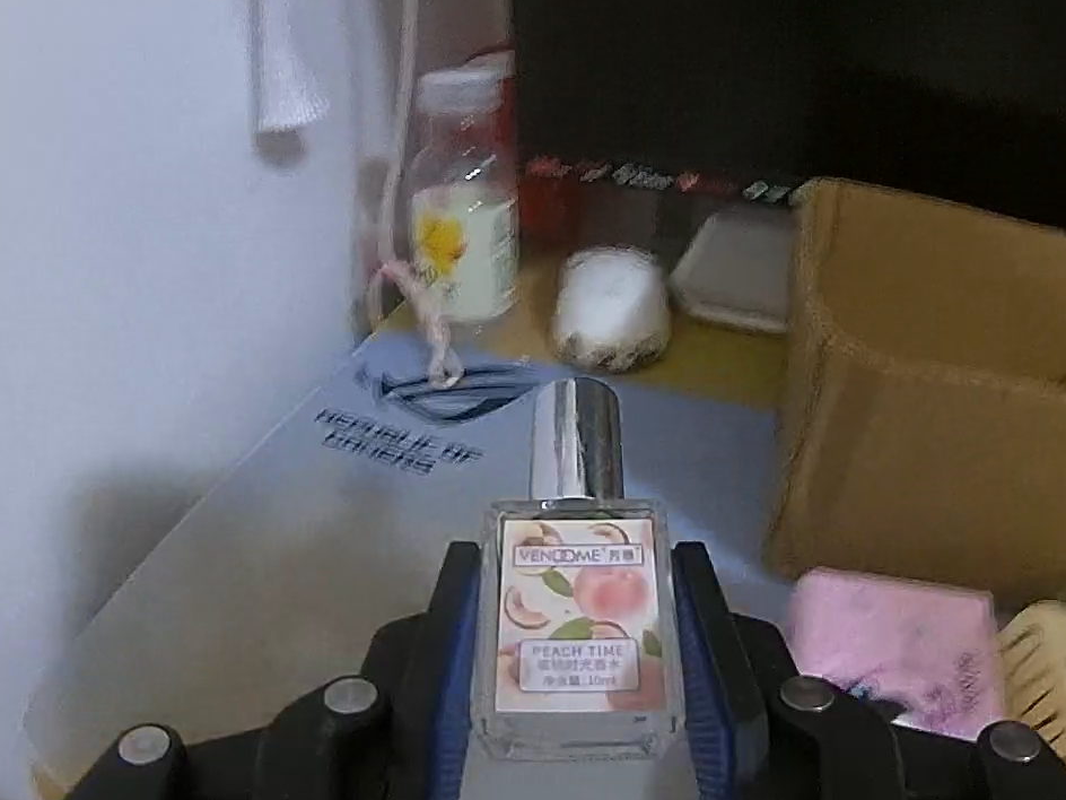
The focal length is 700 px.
**Question:** Does the perfume bottle seen at (x=577, y=658) stretch wider than 5 cm? Yes or no?
**Answer:** no

**Question:** So which is further, the perfume bottle seen at (x=577, y=658) or the cardboard box seen at (x=1011, y=407)?
**Answer:** the cardboard box

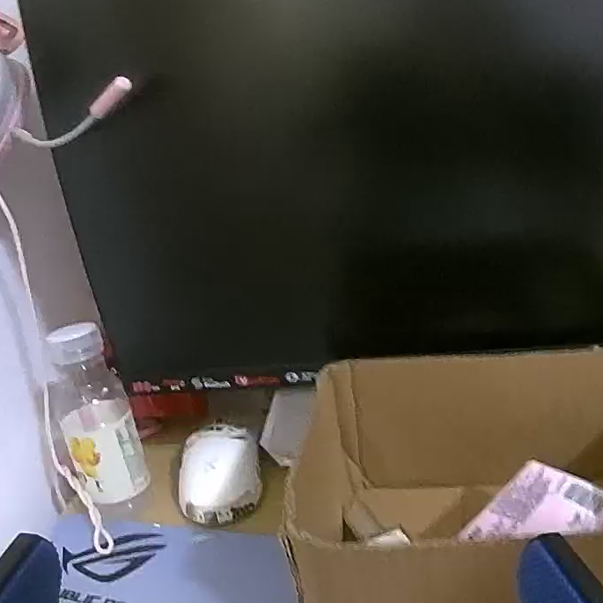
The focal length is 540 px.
**Question:** Does the white mouse seen at (x=216, y=487) stretch wider than 3 cm? Yes or no?
**Answer:** yes

**Question:** So which is further, the white mouse seen at (x=216, y=487) or the black monitor seen at (x=471, y=77)?
**Answer:** the white mouse

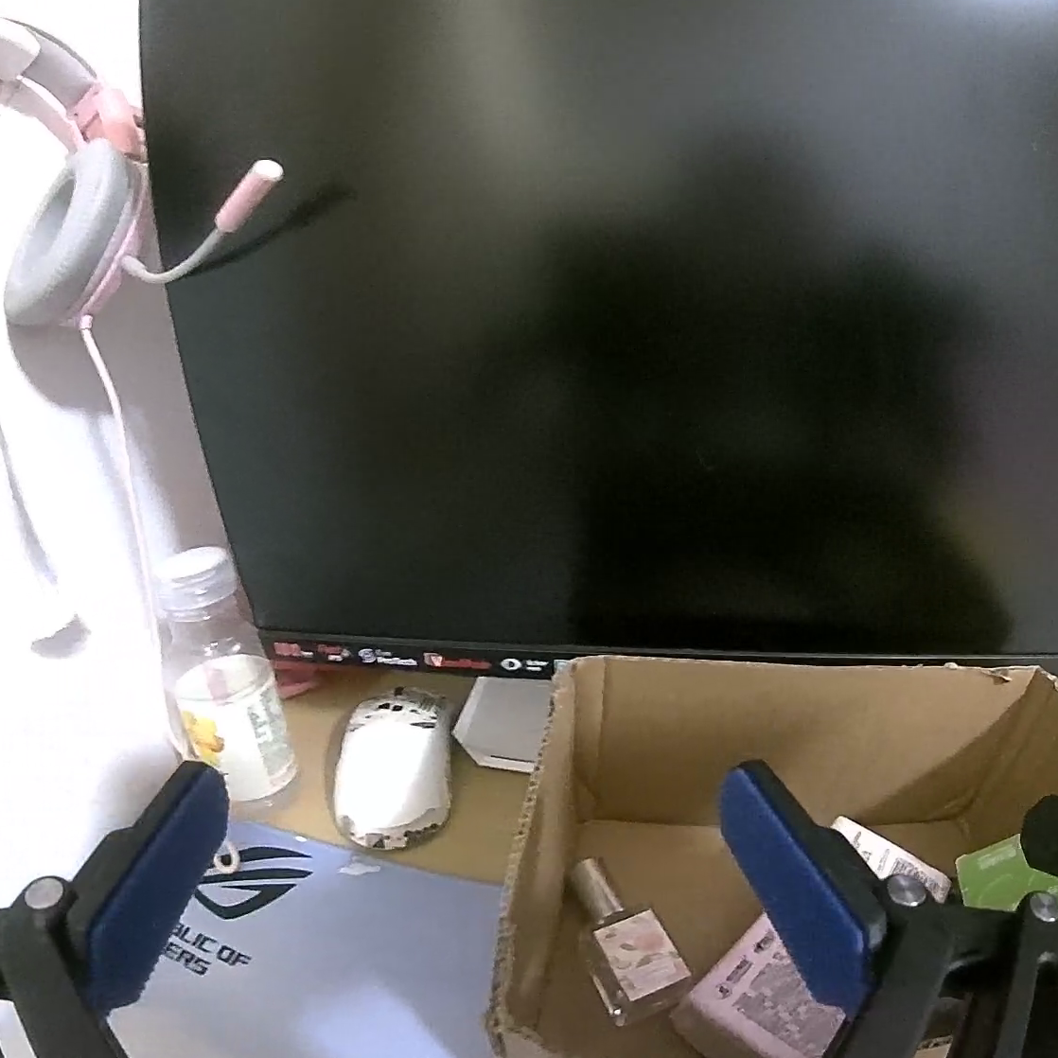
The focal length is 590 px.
**Question:** So which is further, the white mouse seen at (x=390, y=796) or the small perfume bottle seen at (x=632, y=958)?
**Answer:** the white mouse

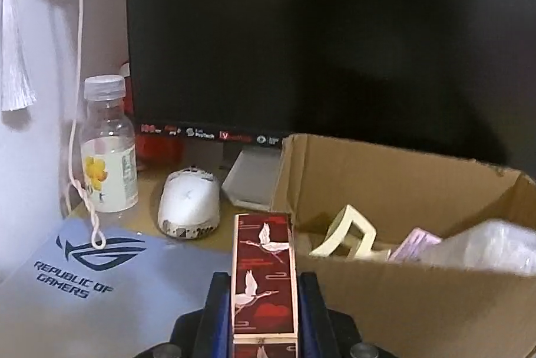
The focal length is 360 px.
**Question:** So which is further, the cardboard box seen at (x=441, y=319) or the small bottle seen at (x=108, y=135)?
**Answer:** the small bottle

